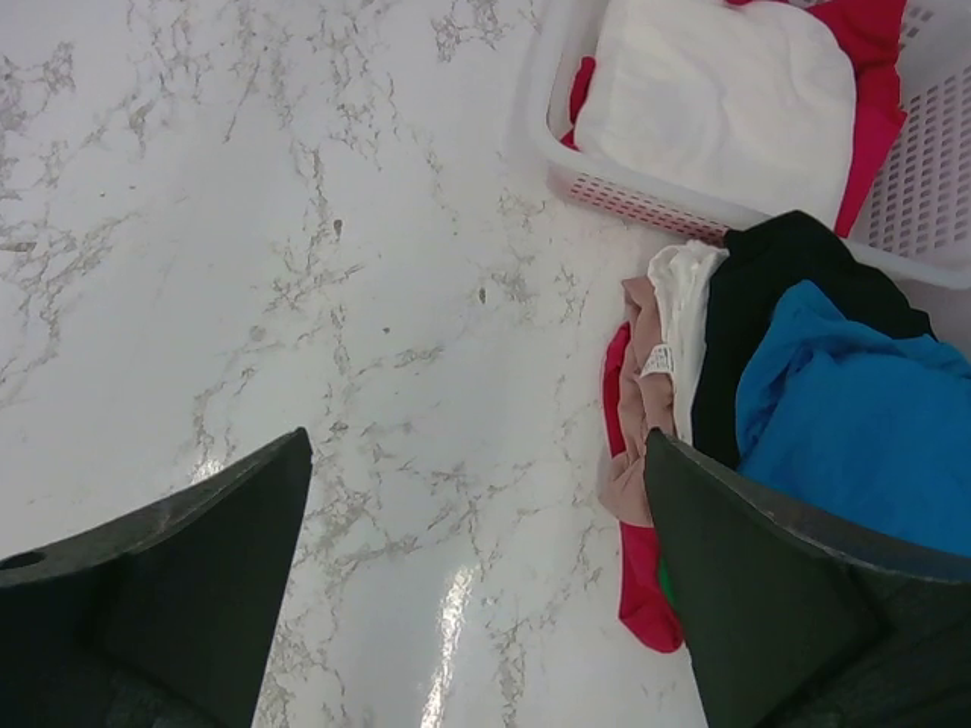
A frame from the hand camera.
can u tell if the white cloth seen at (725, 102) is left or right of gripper right
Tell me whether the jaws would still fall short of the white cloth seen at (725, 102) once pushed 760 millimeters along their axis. no
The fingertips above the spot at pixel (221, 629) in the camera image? yes
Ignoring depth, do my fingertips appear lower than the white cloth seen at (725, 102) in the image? yes
